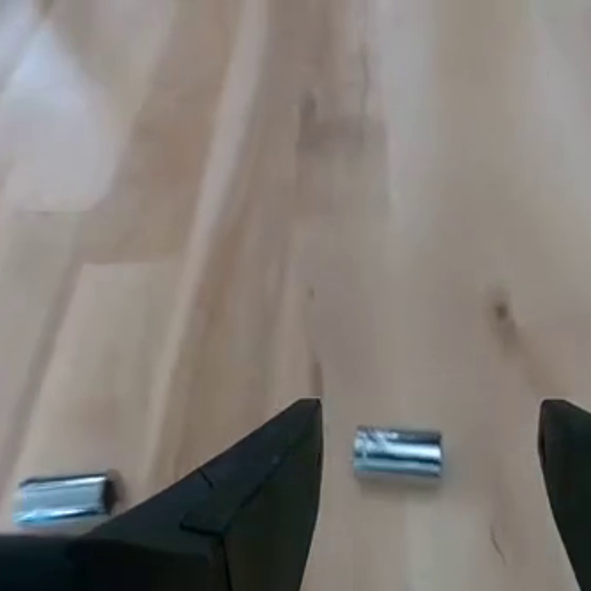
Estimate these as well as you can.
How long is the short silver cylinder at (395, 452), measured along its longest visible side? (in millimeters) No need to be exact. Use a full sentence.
The actual length of the short silver cylinder at (395, 452) is close to 26 millimetres.

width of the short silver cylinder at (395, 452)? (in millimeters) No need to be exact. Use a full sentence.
For the short silver cylinder at (395, 452), the width is 13 millimetres.

